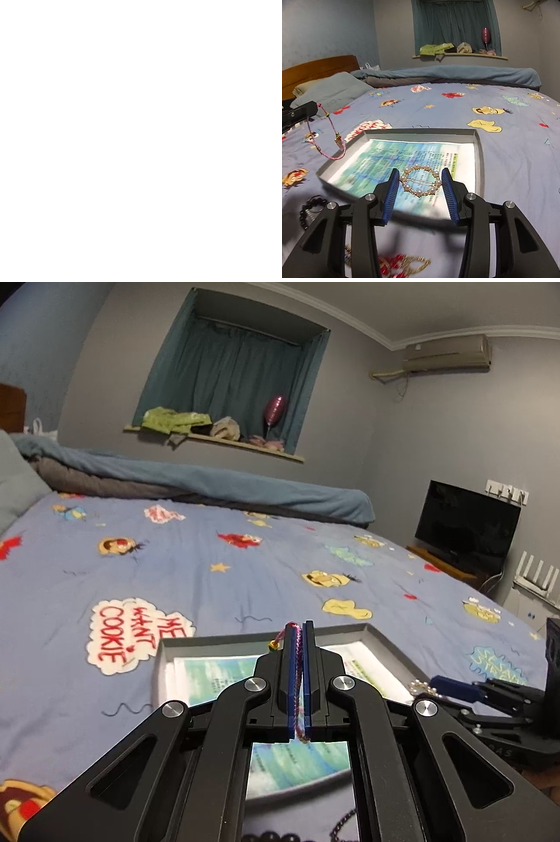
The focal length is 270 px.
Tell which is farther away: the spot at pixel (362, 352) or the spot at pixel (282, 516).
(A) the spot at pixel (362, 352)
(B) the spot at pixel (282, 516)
A
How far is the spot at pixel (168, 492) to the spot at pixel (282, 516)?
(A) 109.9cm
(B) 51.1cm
B
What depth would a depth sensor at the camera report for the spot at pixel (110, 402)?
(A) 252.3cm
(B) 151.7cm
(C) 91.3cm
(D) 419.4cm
B
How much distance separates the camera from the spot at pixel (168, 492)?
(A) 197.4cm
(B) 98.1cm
B
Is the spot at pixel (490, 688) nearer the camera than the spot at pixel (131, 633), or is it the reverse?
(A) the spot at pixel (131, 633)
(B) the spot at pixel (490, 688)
B
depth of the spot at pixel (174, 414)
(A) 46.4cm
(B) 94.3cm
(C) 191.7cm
C
